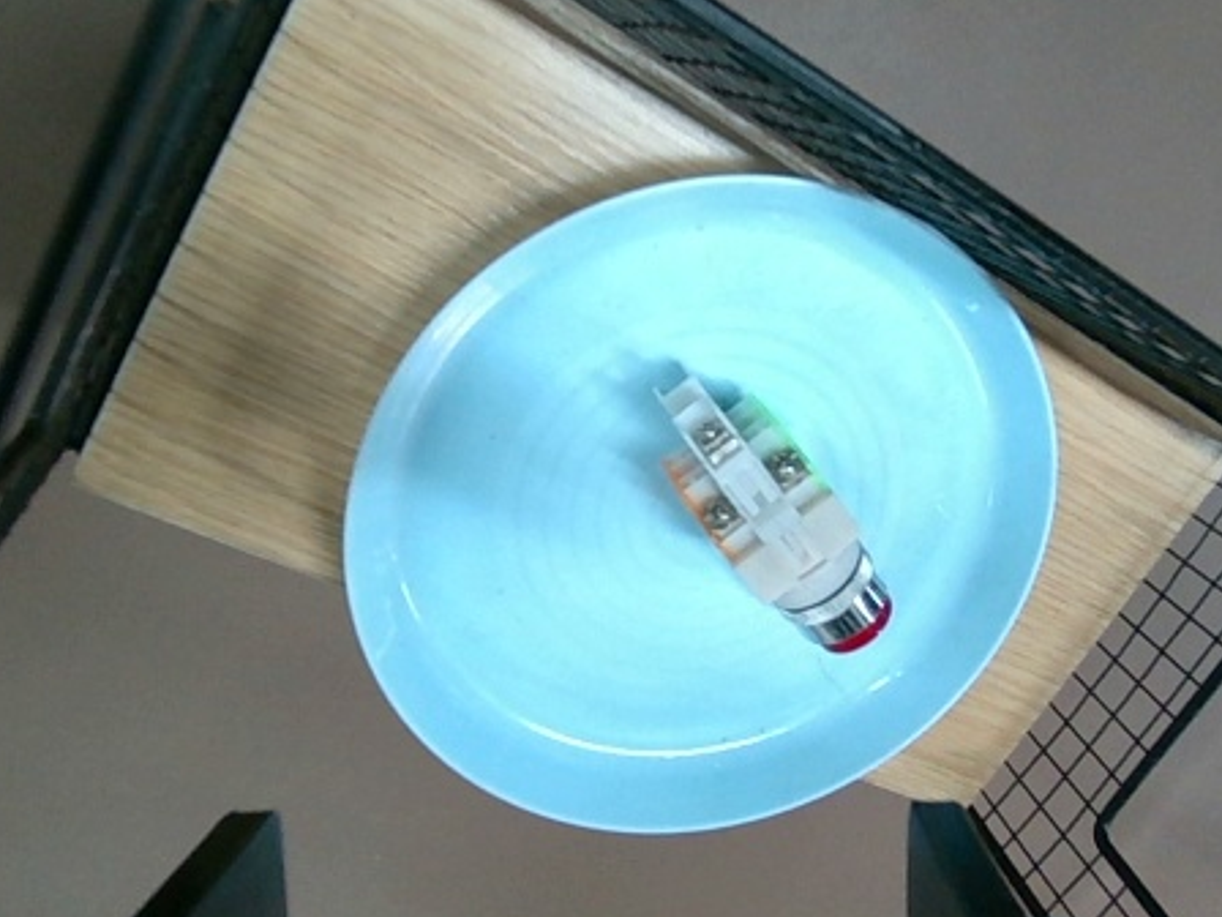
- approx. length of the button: 8.2 cm
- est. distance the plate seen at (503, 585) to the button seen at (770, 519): 7.6 cm
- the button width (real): 2.8 cm
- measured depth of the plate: 27.7 cm
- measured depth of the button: 24.8 cm
